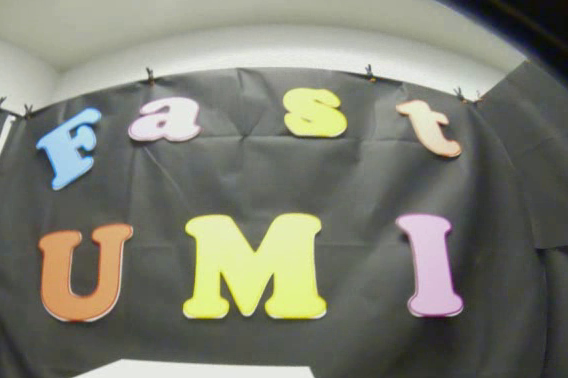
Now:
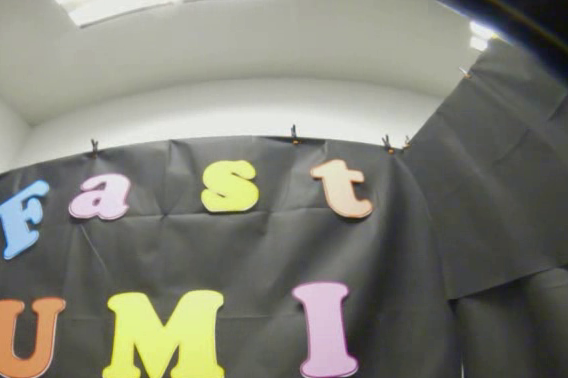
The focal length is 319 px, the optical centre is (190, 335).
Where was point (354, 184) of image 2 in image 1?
[440, 125]
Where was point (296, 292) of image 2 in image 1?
[400, 222]
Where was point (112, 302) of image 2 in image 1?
[191, 226]
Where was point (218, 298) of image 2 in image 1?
[315, 223]
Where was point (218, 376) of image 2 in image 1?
[319, 309]
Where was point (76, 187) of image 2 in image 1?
[134, 112]
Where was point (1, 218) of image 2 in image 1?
[46, 149]
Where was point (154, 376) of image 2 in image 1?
[245, 309]
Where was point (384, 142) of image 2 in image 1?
[457, 93]
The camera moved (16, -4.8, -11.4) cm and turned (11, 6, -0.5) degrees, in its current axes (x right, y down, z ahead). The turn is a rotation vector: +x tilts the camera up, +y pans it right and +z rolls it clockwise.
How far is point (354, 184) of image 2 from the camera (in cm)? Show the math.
In image 1: (440, 125)
Lens distortion: too large to triangulate
Estimated depth ≈ 88.3 cm
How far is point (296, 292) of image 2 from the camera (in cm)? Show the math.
In image 1: (400, 222)
Lens distortion: too large to triangulate
Estimated depth ≈ 85.7 cm
